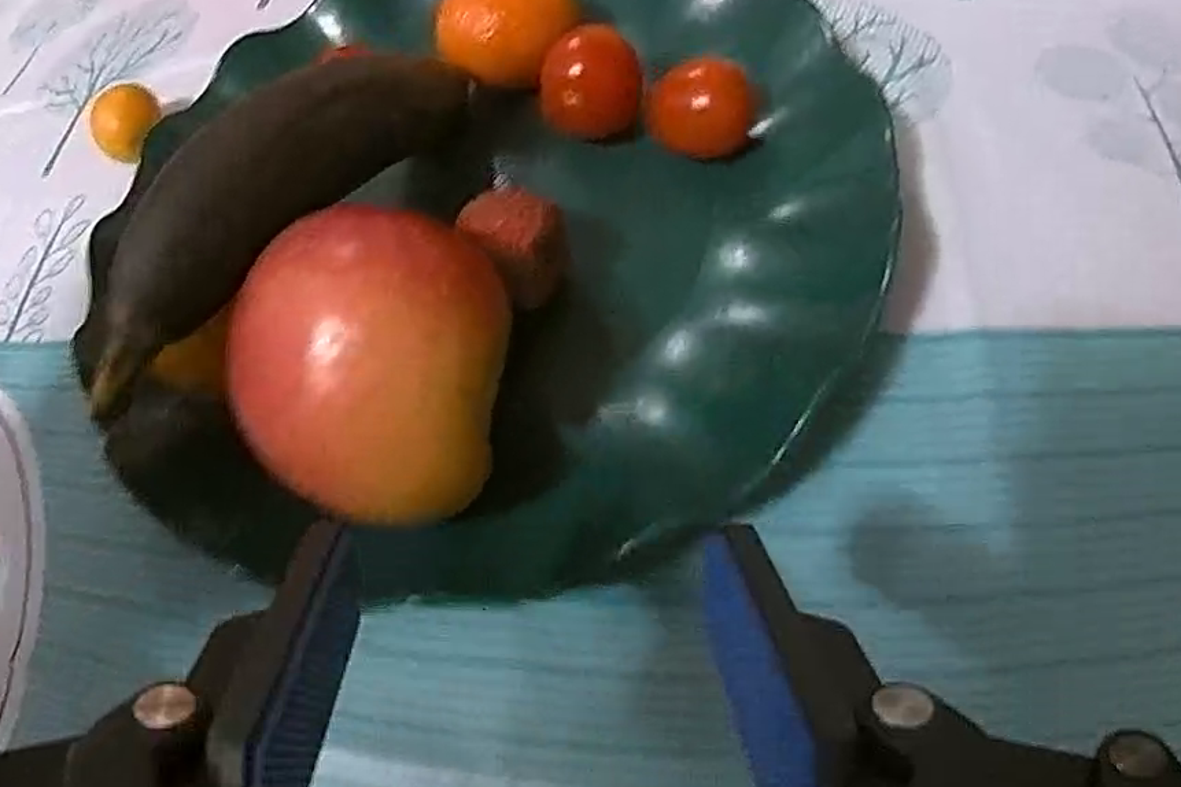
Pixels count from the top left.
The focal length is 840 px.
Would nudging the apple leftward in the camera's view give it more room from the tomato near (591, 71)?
yes
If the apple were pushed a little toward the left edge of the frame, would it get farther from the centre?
yes
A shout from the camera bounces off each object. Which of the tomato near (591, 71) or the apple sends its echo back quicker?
the apple
